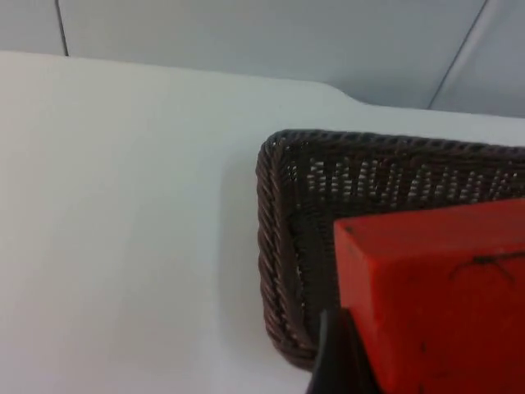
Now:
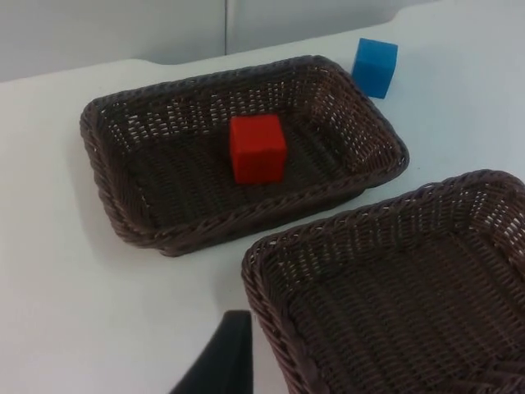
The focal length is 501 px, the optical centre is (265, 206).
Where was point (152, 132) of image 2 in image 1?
[331, 187]
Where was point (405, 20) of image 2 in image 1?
out of view
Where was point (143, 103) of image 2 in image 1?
[337, 151]
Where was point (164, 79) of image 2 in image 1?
[355, 119]
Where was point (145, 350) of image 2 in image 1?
out of view
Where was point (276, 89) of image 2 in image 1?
[503, 179]
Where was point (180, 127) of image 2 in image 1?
[367, 191]
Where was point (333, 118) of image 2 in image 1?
out of view
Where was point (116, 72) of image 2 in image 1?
[301, 94]
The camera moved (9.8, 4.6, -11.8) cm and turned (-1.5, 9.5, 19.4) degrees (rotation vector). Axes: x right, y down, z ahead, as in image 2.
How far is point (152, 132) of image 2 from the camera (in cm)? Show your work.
In image 1: (331, 187)
Lens distortion: small
With the camera's turn undone = (331, 187) rotated by (1.5, -9.5, -19.4) degrees = (237, 167)
Disparity in x = 237 - 152 = 85 px
Pixels from centre = 237 - 265 = -28 px
Depth = (focal length × move right - pixels from centre × move ahead) / disparity = (501 × 9.8 - (-28) × (-11.8)) / 85 = (4909.8 - 330.4) / 85 = 4579.4 / 85 = 53.9 cm
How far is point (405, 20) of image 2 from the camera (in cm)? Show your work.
In image 1: out of view, so can't triangulate
Depth by eye ≈ 77.0 cm
